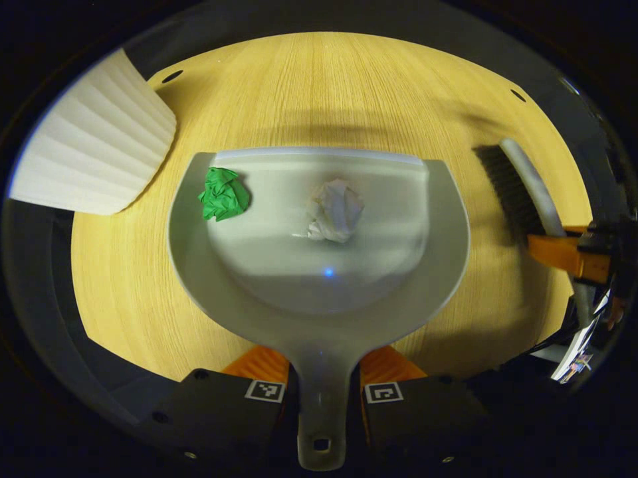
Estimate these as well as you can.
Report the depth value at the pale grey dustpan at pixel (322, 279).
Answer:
Along the camera's viewing axis, the pale grey dustpan at pixel (322, 279) is 14.6 centimetres out.
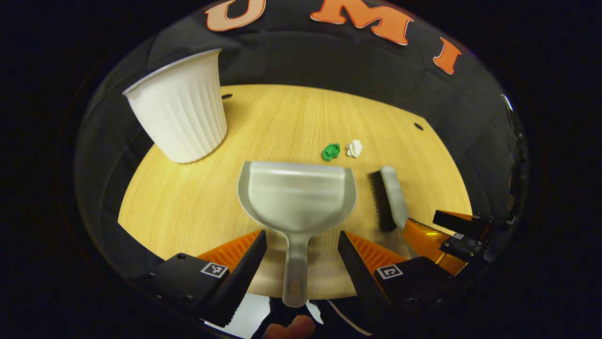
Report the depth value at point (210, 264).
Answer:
Along the camera's viewing axis, point (210, 264) is 6.7 centimetres out.
